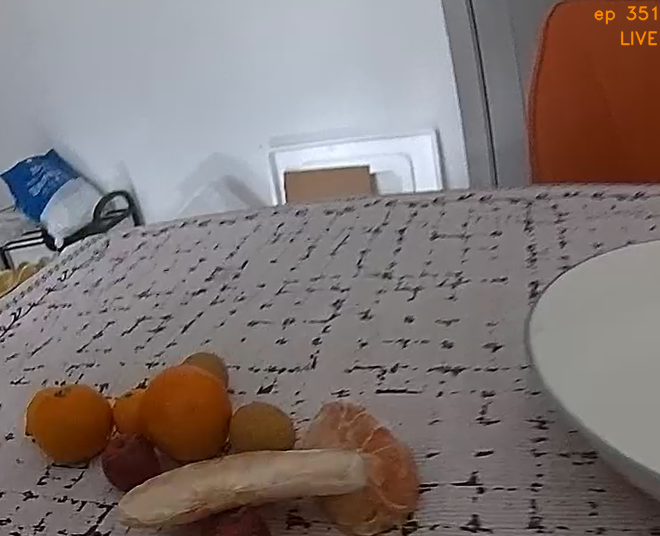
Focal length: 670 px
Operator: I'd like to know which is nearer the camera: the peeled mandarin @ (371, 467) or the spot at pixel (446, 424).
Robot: the peeled mandarin @ (371, 467)
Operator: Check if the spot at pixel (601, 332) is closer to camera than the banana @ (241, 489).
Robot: nope
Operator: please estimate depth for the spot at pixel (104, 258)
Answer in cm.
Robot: approx. 57.0 cm
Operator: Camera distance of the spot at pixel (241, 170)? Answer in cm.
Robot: approx. 191.7 cm
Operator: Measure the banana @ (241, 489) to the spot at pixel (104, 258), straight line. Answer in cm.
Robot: approx. 40.6 cm
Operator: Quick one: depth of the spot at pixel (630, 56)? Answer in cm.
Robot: approx. 70.2 cm
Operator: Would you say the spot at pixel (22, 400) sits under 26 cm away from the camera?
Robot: nope
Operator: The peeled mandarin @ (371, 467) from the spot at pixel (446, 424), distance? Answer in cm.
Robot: approx. 5.7 cm
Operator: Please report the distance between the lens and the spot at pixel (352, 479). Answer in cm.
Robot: approx. 20.9 cm
